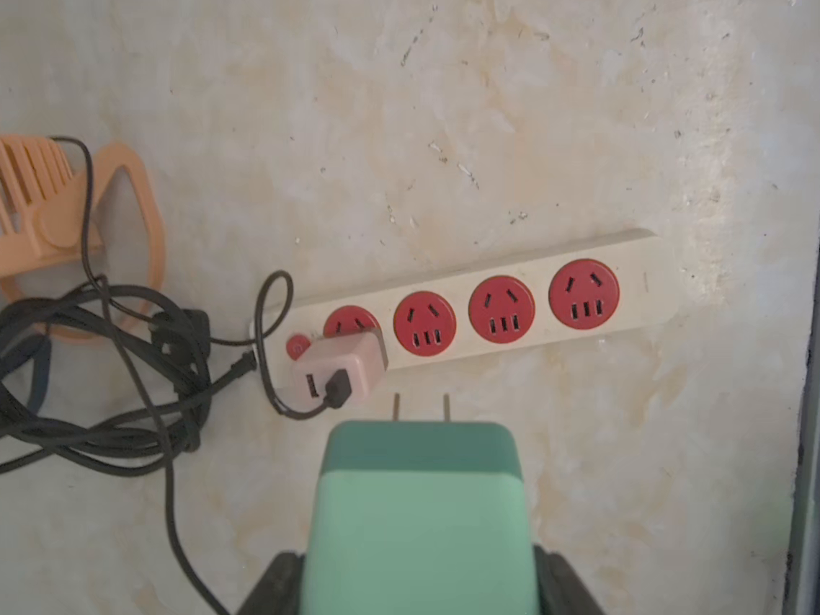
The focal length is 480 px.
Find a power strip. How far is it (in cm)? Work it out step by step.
Pixel: (634, 254)
Opposite edges: (268, 357), (676, 270)
Size in the image = sqrt((676 - 268)^2 + (357 - 270)^2) = 417 px
Actual size ≈ 24.0 cm
Distance = focal length * actual size / size in the image = 480 * 24.0 / 417 = 27.6 cm
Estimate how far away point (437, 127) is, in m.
0.286
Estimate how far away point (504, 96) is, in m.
0.276
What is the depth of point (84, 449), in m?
0.344
